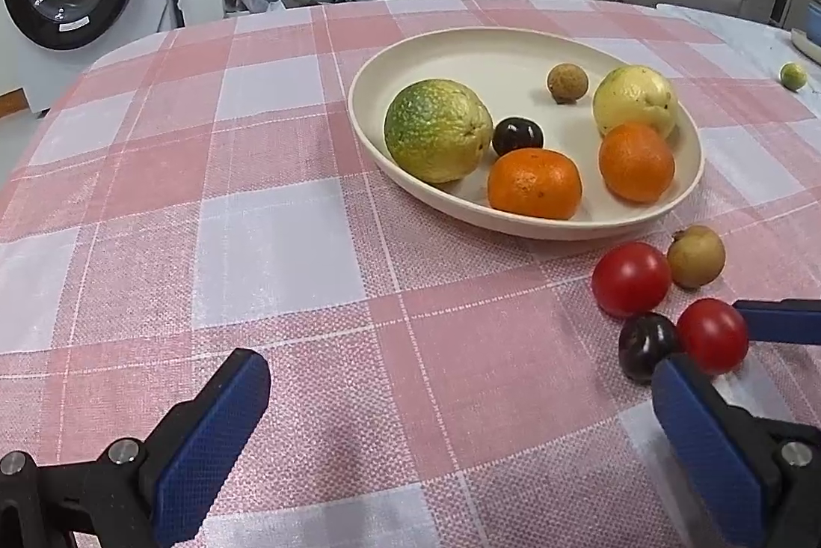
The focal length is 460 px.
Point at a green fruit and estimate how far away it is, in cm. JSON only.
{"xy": [437, 123], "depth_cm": 18.5}
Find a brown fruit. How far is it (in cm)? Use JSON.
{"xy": [698, 252], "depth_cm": 17.3}
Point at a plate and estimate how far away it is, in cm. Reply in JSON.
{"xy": [503, 67], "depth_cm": 30.1}
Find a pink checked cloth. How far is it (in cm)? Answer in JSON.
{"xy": [454, 485], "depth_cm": 12.5}
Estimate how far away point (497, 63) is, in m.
0.303
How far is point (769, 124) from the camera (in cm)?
31.2
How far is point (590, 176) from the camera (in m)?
0.230
